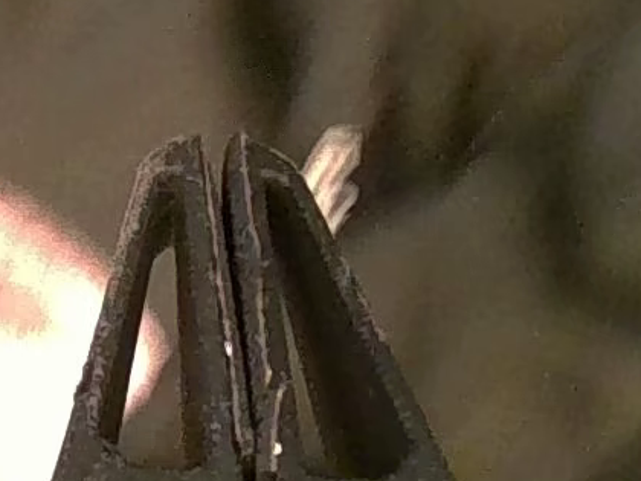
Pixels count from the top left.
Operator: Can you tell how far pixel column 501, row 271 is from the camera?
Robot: 203 mm
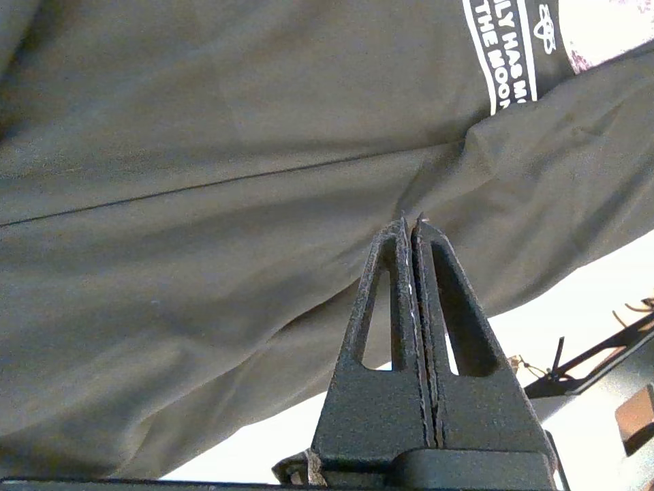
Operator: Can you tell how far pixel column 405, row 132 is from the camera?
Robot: 205 mm
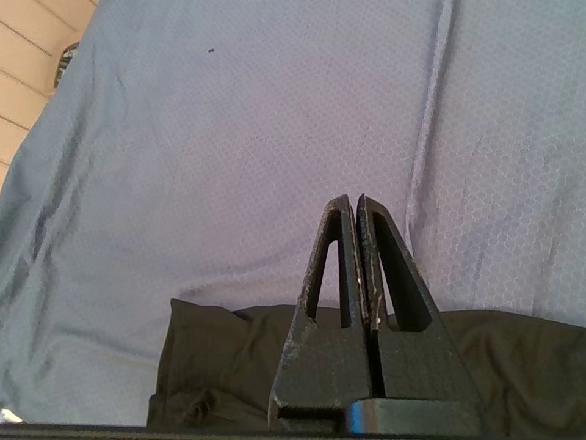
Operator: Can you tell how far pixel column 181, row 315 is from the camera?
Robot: 408 mm
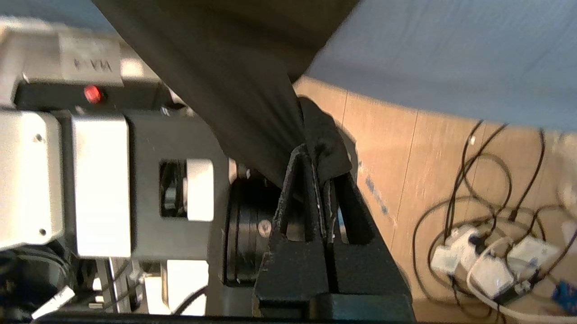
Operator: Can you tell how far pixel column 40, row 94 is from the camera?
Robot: 505 mm
